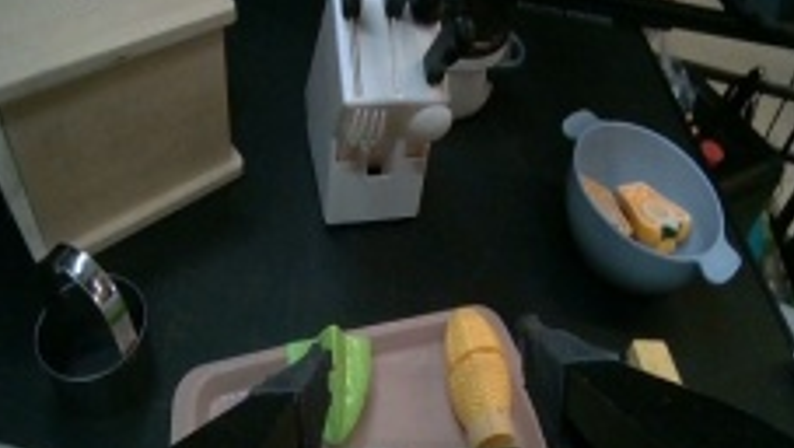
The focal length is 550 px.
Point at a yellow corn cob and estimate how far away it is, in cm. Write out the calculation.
Position in the image: (484, 379)
Edge pixels: (450, 383), (509, 374)
Size in pixels = √((509 − 450)² + (383 − 374)²) = 60 px
Real size ≈ 3.5 cm
Distance = focal length × real size ÷ size in pixels = 550 × 3.5 ÷ 60 = 32.1 cm
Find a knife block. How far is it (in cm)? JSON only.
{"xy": [390, 120], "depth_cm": 35.8}
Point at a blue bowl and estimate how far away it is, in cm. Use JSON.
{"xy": [641, 204], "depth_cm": 43.3}
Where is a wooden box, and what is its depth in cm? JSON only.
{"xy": [92, 50], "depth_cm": 30.5}
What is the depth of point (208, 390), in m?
0.313
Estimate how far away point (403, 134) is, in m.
0.369
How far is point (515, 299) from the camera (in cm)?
39.9
